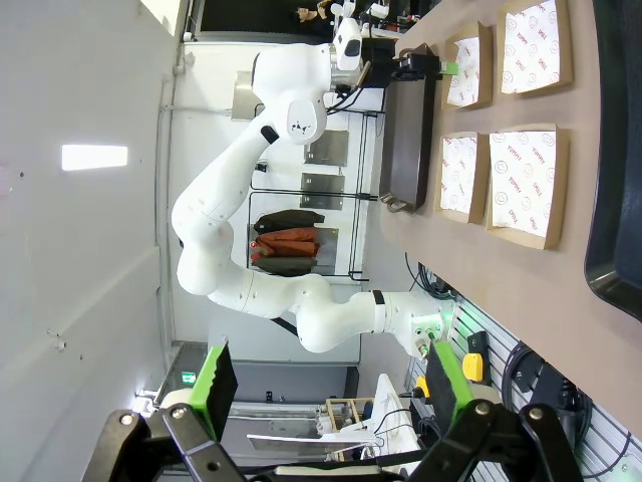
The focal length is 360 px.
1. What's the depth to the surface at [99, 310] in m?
Maybe 2.61 m.
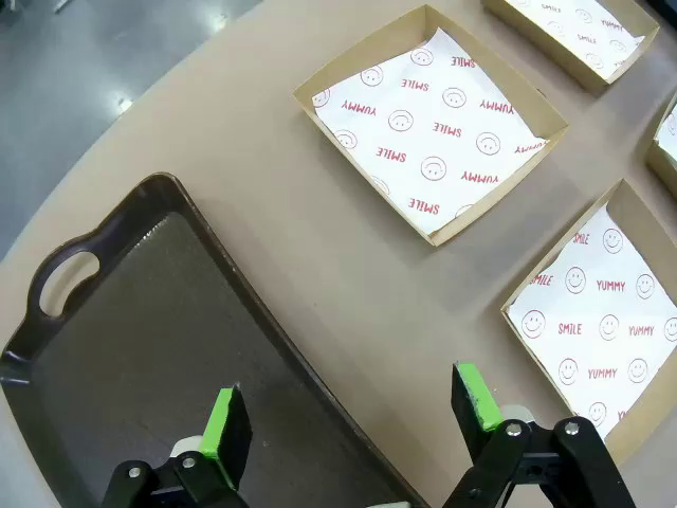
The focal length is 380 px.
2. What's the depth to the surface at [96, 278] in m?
Maybe 0.27 m.
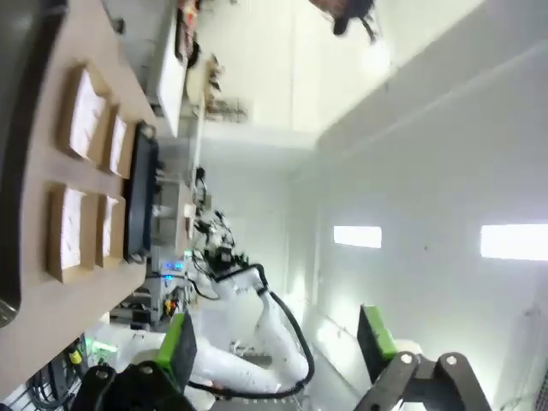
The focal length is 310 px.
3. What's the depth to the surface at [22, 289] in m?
Maybe 0.29 m.
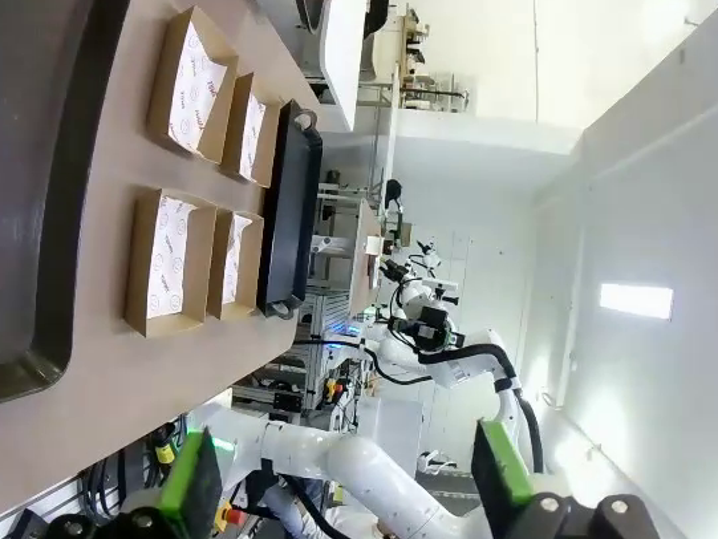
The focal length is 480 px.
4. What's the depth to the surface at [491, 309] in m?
Maybe 5.11 m.
